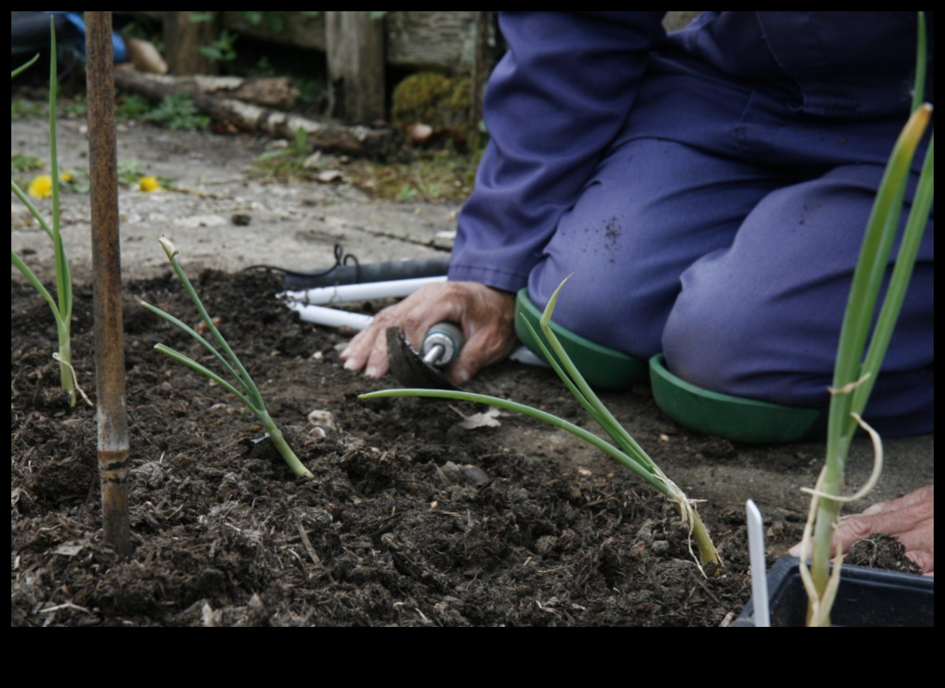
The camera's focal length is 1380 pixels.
The camera sees the weathered wood plank located at (355, 65) at a depth of 329 centimeters.
Ranking the purple trousers and the black plant tray by depth, the farther comes out as the purple trousers.
Along the camera's viewing axis, the surface at (251, 64) is 396 centimeters out.
The depth of the garden trowel is 169 centimeters.
